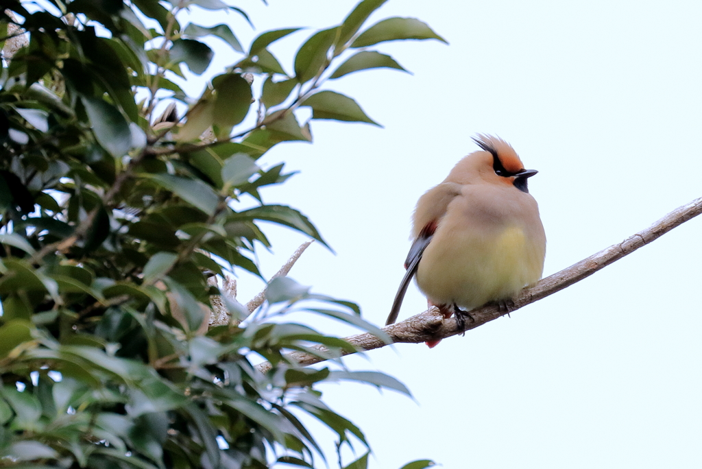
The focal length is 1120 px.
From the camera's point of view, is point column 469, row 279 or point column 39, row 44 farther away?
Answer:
Point column 469, row 279
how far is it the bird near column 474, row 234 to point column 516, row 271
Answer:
3.7 centimetres
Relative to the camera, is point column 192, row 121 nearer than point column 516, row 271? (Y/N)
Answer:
Y
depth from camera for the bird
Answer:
69.7 centimetres
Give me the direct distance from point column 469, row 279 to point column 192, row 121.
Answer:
30.2 centimetres
